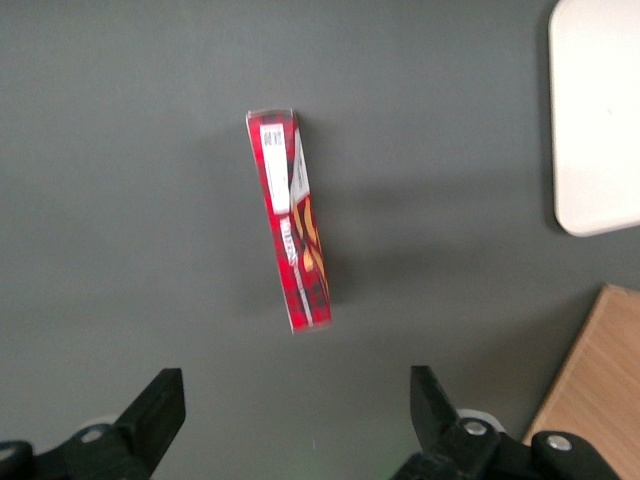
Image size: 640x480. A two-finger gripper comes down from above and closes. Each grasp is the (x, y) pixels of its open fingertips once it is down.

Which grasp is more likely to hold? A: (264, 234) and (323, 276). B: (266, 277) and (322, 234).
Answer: B

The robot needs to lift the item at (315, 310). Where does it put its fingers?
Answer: [[252, 228], [321, 217]]

